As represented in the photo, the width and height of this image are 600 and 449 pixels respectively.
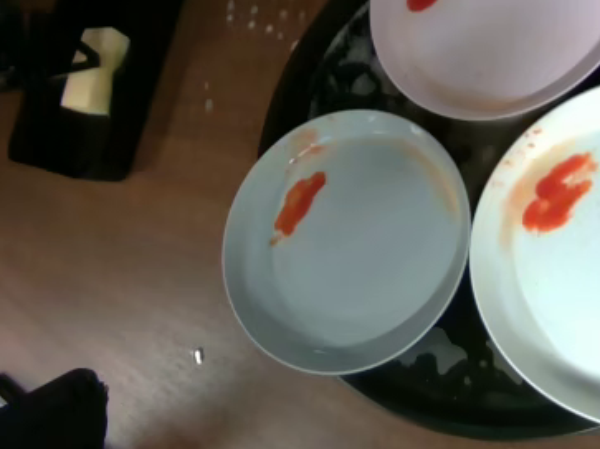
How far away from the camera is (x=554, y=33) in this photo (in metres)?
0.32

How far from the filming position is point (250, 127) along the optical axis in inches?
19.32

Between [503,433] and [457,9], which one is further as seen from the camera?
[457,9]

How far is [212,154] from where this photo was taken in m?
0.51

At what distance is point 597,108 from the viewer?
0.29 m

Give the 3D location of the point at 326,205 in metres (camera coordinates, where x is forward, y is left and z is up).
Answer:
(0.405, -0.021, 0.015)

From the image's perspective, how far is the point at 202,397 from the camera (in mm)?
459

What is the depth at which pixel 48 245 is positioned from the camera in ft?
2.13

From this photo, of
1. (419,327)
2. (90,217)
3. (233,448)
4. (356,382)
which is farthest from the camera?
(90,217)

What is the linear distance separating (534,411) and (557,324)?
0.171ft

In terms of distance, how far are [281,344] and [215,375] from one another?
95 millimetres

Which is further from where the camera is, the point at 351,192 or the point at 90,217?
the point at 90,217

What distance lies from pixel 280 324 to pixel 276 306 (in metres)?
0.01

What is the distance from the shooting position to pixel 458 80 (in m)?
0.36

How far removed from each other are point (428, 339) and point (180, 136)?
1.077ft

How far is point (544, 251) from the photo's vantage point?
0.30m

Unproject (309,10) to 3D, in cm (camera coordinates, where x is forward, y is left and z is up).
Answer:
(47.5, -1.0, 19.2)

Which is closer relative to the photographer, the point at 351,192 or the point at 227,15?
the point at 351,192

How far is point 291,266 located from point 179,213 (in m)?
0.16

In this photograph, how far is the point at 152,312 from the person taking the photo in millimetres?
517

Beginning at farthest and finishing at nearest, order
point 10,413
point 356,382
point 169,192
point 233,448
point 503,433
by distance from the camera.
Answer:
point 169,192, point 233,448, point 356,382, point 503,433, point 10,413

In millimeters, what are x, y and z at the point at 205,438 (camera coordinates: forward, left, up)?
(449, 74, -172)

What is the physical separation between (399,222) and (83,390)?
298 millimetres
